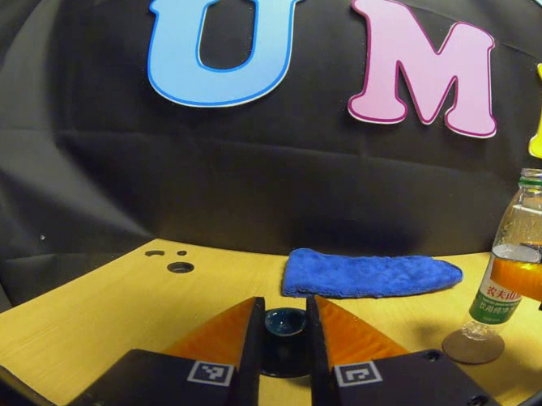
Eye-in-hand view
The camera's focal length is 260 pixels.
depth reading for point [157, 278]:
43 cm
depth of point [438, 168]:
44 cm
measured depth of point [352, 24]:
35 cm
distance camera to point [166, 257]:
53 cm
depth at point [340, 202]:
48 cm
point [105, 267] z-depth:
43 cm
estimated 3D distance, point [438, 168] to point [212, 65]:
49 cm
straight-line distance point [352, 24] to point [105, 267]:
72 cm
